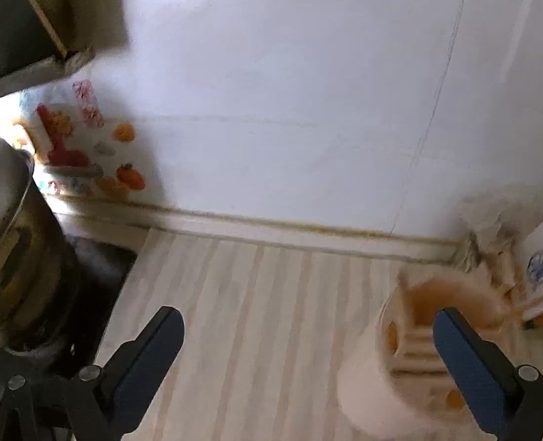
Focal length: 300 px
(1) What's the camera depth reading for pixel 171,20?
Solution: around 26.1 cm
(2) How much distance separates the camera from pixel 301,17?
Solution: around 23.9 cm
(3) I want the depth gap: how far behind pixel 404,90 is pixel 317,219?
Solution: around 19.3 cm
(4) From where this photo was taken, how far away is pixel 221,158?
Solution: around 40.7 cm
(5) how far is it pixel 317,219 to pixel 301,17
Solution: around 30.0 cm
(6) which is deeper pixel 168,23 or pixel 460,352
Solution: pixel 168,23
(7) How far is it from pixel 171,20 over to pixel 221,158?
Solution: around 19.9 cm
